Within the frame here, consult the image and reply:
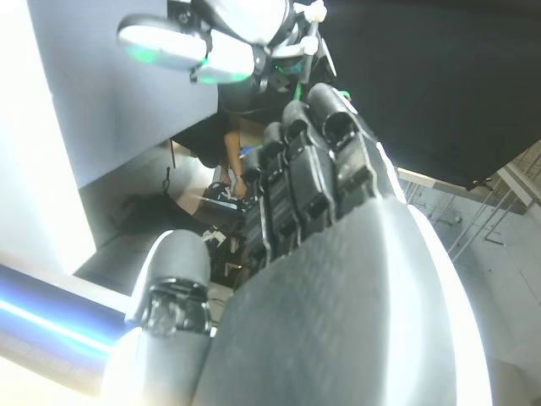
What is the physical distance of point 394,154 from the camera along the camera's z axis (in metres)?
1.00

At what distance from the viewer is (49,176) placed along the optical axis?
9.36 inches

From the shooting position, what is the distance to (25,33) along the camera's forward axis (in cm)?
18.4

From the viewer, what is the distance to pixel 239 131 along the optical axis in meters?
1.00

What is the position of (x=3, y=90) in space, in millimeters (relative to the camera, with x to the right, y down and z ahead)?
(-201, -88, 189)

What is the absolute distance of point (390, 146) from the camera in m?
0.98

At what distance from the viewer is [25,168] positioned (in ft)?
0.74

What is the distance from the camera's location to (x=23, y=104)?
0.660 ft

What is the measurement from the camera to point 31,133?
21.3cm

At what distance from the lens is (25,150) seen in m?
0.22
